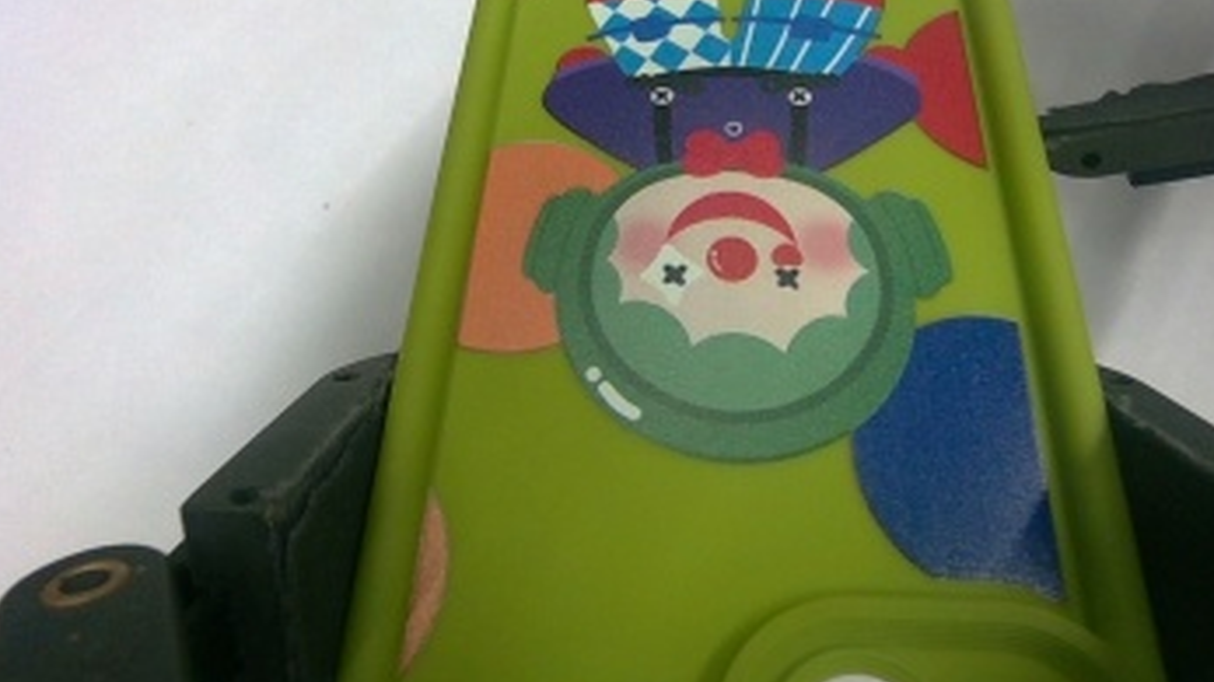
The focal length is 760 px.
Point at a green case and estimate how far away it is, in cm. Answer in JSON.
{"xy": [746, 522], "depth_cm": 6.7}
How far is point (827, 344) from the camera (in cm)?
7.4
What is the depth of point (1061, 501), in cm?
6.7
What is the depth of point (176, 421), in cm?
15.6
